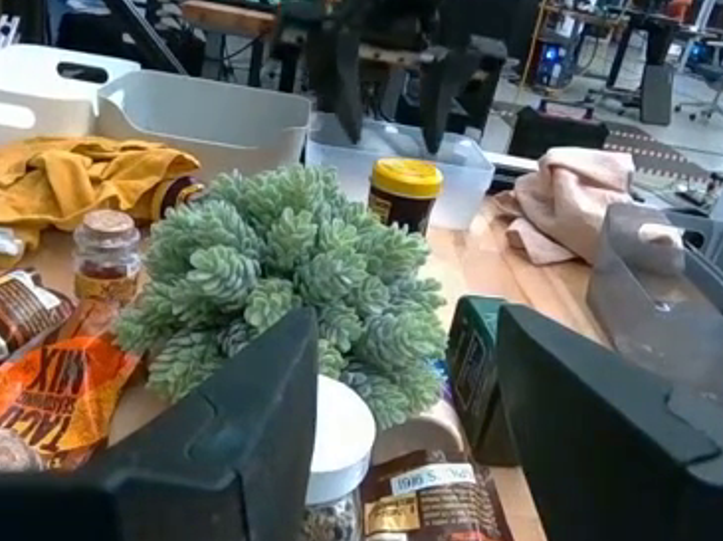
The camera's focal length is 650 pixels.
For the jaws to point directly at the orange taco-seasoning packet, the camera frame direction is down.
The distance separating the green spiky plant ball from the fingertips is 155 millimetres.
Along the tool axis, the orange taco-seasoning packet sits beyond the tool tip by 170 millimetres.
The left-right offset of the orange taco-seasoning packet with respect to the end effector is 161 millimetres to the left.
